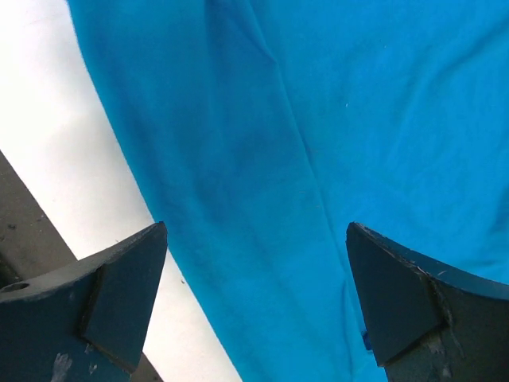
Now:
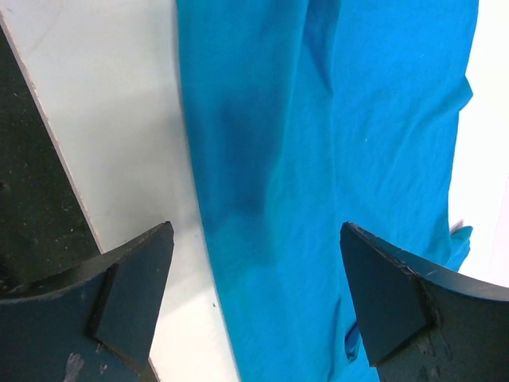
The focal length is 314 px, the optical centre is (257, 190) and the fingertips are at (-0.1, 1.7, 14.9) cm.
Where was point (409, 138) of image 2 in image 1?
[423, 94]
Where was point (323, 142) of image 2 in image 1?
[281, 115]
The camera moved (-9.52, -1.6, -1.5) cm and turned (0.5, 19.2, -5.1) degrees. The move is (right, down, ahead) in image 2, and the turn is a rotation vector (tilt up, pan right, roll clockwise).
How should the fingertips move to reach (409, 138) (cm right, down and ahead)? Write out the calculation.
Match in image 1: (423, 94)
Lens distortion: small
Without the rotation = (423, 94) rotated by (-0.5, -19.2, 5.1) degrees = (311, 116)
Parallax in x = 311 - 409 = -98 px
Pixels from centre = 311 - 257 = 54 px
Depth = (focal length × move right - pixels from centre × move ahead) / parallax = (314 × (-9.52) - 54 × (-1.5)) / (-98) = (-2989.28 - (-81)) / (-98) = -2908.28 / (-98) = 29.7 cm
Right of the camera ≈ 14.6 cm
Down from the camera ≈ -5.0 cm
From the fingertips = (right, down, depth) - fingertips = (14.6, -5.0, 29.7) - (-0.1, 1.7, 14.9) = (14.7, -6.7, 14.8) cm
Between the fingers? no
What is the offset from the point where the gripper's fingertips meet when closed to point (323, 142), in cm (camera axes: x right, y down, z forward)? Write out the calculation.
Match in image 1: (281, 115)
Lens distortion: small
Without the rotation = (281, 115) rotated by (-0.5, -19.2, 5.1) degrees = (181, 114)
Parallax in x = 181 - 323 = -142 px
Pixels from centre = 181 - 257 = -76 px
Depth = (focal length × move right - pixels from centre × move ahead) / parallax = (314 × (-9.52) - (-76) × (-1.5)) / (-142) = (-2989.28 - 114) / (-142) = -3103.28 / (-142) = 21.9 cm
Right of the camera = (x - centre x) × depth / focal length = (323 - 257) × 21.9 / 314 = 4.6 cm
Down from the camera = (y - centre y) × depth / focal length = (142 - 190) × 21.9 / 314 = -3.3 cm
From the fingertips = (right, down, depth) - fingertips = (4.6, -3.3, 21.9) - (-0.1, 1.7, 14.9) = (4.7, -5.0, 7.0) cm
Between the fingers? no
